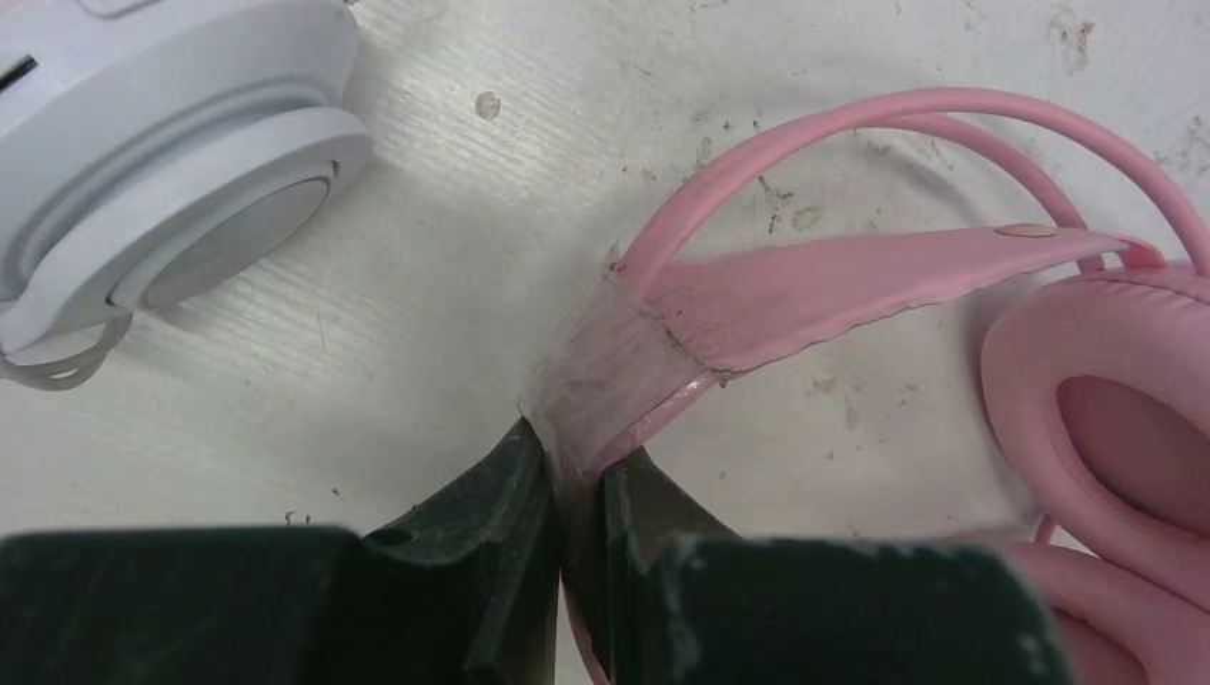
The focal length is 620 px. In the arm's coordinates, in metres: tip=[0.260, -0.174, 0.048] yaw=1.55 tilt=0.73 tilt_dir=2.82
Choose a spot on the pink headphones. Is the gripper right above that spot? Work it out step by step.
Pink headphones: pixel (1097, 348)
Where the gripper would land: (553, 382)
Offset right in the image ≈ 0.125 m
Offset up in the image ≈ 0.017 m
Image right, in the arm's axes = (cos(yaw), sin(yaw)) = (cos(1.55), sin(1.55)) = (0.021, 1.000)
Image up, in the arm's axes = (-sin(yaw), cos(yaw)) = (-1.000, 0.021)
Move = offset right · image right + offset up · image up = 0.125 · (0.021, 1.000) + 0.017 · (-1.000, 0.021) = (-0.014, 0.125) m
New position = tip + move = (0.260, -0.174) + (-0.014, 0.125) = (0.246, -0.049) m
Distance to move = √((-0.014)² + 0.125²) = 0.126 m
Lined up (within 0.02 m)? 0.126 ≥ 0.02, so no
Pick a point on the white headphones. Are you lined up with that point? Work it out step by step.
White headphones: pixel (183, 141)
Where the gripper would land: (553, 382)
Offset right in the image ≈ -0.068 m
Offset up in the image ≈ 0.058 m
Image right, in the arm's axes = (cos(yaw), sin(yaw)) = (cos(1.55), sin(1.55)) = (0.021, 1.000)
Image up, in the arm's axes = (-sin(yaw), cos(yaw)) = (-1.000, 0.021)
Move = offset right · image right + offset up · image up = -0.068 · (0.021, 1.000) + 0.058 · (-1.000, 0.021) = (-0.059, -0.067) m
New position = tip + move = (0.260, -0.174) + (-0.059, -0.067) = (0.201, -0.241) m
Distance to move = √((-0.059)² + (-0.067)²) = 0.089 m
Lined up (within 0.02 m)? 0.089 ≥ 0.02, so no
